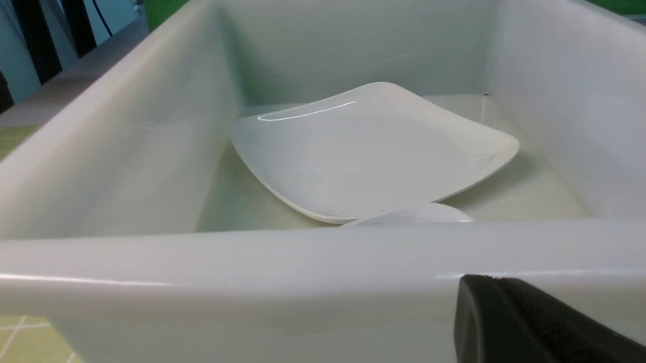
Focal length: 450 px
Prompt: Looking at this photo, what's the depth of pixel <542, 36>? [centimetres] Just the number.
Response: 46.6

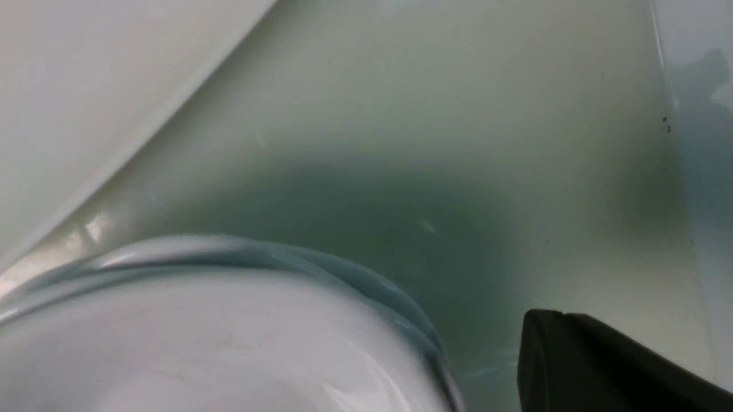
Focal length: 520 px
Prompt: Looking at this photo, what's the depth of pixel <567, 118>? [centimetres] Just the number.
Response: 15.2

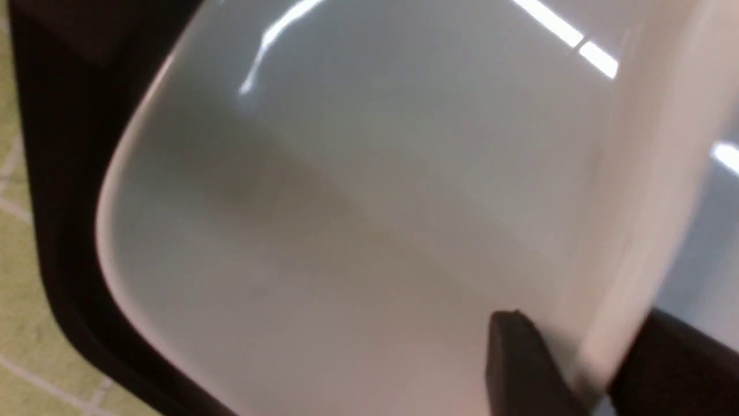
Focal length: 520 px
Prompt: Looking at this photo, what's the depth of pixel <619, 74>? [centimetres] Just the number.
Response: 12.2

